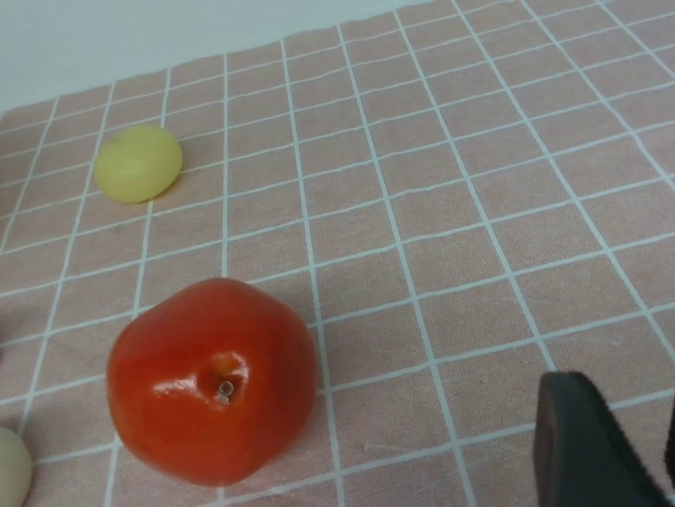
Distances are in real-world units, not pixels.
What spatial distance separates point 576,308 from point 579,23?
26.3 cm

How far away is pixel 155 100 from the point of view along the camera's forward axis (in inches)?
20.01

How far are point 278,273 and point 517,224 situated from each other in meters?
0.128

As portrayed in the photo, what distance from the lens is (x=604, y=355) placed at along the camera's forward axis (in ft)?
0.863

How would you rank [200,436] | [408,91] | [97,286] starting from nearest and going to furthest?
[200,436], [97,286], [408,91]

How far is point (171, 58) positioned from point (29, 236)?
20.5cm

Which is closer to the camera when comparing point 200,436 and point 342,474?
point 200,436

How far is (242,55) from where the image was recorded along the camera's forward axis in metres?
0.530

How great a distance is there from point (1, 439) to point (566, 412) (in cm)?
25.4

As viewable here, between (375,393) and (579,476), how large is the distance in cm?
19.5

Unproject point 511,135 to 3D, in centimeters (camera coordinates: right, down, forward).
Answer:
(10.5, -7.1, 38.1)

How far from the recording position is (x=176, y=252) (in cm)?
37.2

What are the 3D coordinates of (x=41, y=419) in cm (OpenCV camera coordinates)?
(-13.8, 7.8, 30.7)

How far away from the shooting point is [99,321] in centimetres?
34.6

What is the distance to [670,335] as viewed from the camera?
0.862 feet

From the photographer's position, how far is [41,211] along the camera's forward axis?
1.419 feet

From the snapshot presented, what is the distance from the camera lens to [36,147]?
495mm

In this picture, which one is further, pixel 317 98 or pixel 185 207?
pixel 317 98

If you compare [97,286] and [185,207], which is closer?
[97,286]

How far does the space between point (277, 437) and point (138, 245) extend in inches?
7.68

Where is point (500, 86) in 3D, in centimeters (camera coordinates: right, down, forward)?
(10.9, -11.1, 42.1)

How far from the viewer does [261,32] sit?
1.755ft

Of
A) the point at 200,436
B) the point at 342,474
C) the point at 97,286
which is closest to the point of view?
the point at 200,436
